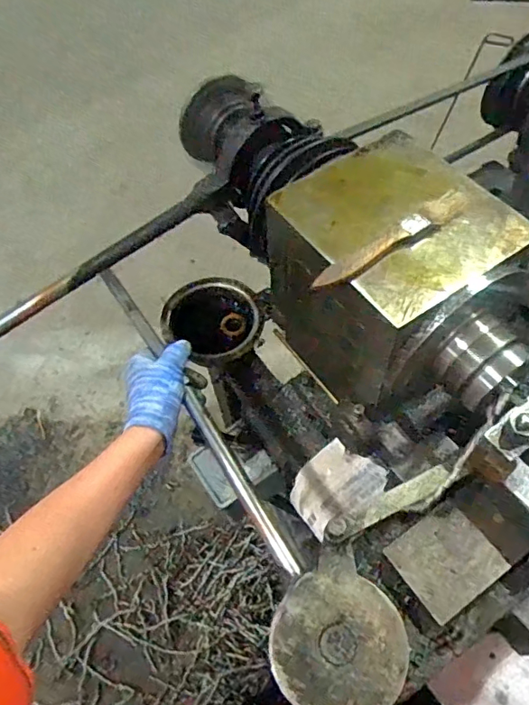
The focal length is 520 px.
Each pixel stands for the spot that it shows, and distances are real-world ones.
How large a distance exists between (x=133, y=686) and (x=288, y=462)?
2.629 feet

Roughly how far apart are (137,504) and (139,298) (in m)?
0.664

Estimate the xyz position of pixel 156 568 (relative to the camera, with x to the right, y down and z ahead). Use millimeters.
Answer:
(-261, 523, 1261)

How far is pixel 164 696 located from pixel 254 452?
758 millimetres

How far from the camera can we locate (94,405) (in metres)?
1.451

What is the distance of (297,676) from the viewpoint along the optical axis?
37.6 cm

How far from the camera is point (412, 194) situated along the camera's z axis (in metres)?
0.448

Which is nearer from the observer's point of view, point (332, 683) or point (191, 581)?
point (332, 683)

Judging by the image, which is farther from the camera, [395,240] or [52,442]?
[52,442]

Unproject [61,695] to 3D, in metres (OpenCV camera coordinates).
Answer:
(-0.442, 0.749, 1.136)

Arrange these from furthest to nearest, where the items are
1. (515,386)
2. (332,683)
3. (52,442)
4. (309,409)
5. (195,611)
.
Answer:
(52,442)
(195,611)
(309,409)
(515,386)
(332,683)

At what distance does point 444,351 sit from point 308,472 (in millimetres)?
269

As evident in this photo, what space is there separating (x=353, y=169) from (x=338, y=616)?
361 millimetres

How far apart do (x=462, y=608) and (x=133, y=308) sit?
0.452 metres

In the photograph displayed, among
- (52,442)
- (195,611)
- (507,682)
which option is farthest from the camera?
(52,442)

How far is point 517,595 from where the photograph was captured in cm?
41.8

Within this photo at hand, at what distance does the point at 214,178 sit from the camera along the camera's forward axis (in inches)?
23.10

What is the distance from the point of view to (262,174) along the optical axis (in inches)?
21.18

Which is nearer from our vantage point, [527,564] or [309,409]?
[527,564]

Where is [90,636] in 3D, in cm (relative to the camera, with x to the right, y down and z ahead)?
(-40.2, 65.6, 120.4)

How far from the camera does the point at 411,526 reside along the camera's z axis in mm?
436

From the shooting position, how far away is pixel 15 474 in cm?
141.4

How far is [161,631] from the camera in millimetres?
1162
